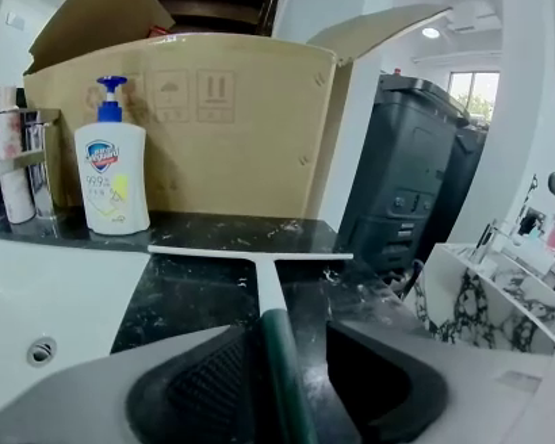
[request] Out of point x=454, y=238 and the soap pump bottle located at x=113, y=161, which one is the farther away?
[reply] point x=454, y=238
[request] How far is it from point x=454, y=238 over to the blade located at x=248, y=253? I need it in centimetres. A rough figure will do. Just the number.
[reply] 119
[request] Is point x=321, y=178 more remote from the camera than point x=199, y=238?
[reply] yes
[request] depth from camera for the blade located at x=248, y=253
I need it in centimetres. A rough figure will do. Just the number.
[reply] 25
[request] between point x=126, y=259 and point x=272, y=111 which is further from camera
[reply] point x=272, y=111
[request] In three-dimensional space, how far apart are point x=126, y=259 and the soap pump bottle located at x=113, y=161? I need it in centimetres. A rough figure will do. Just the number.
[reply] 12
